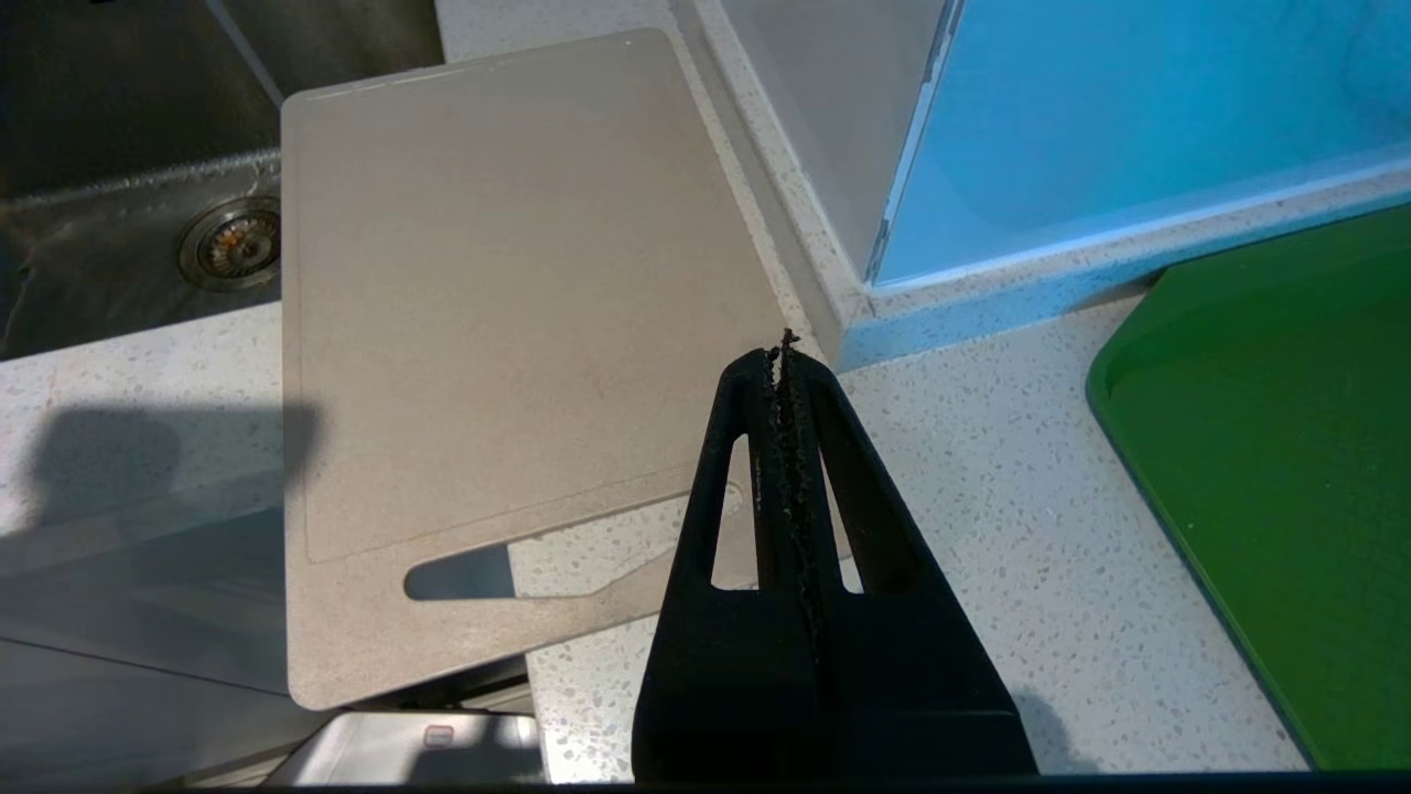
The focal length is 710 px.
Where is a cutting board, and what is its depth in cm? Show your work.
Position in the image: (495, 298)
Edge pixels: (283, 406), (793, 310)
Span in the image = √((793 - 283)² + (406 - 310)²) = 519 px
Actual span ≈ 25.5 cm
Depth = focal length · actual span / span in the image = 710 · 25.5 / 519 = 34.9 cm
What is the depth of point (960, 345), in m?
0.363
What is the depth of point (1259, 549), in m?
0.308
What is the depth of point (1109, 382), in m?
0.348
